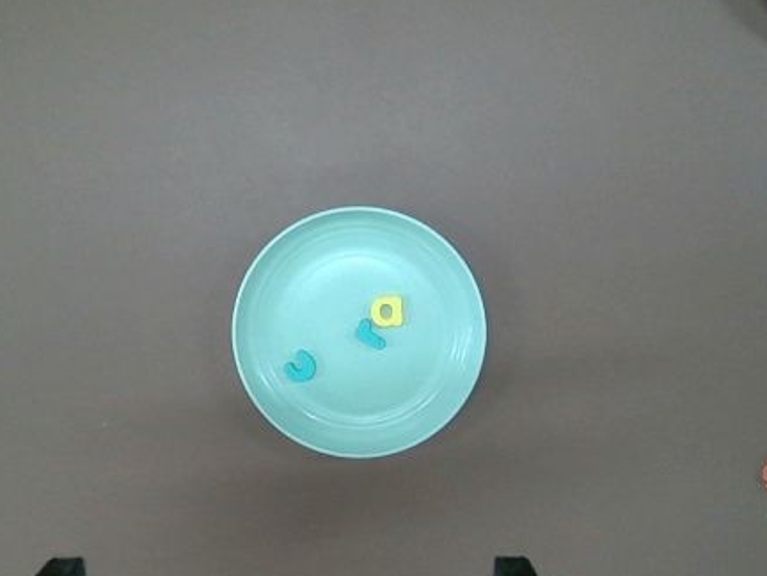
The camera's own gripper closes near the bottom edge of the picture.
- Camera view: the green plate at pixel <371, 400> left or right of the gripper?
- Right.
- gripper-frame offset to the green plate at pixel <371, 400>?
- 39mm to the right; 44mm down; 392mm forward.
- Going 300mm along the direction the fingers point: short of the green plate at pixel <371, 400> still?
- Yes.
